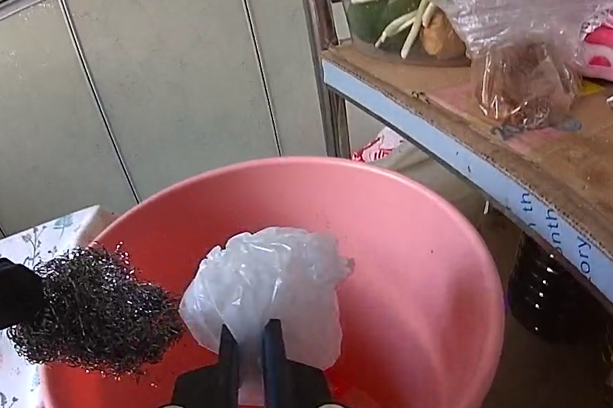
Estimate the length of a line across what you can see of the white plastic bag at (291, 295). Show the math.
Real size ≈ 5.6 cm
Opposite edges: (204, 347), (351, 260)
Size in pixels = √((351 − 204)² + (347 − 260)²) = 171 px
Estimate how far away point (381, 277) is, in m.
0.271
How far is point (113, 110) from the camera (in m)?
0.934
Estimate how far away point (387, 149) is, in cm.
85.0
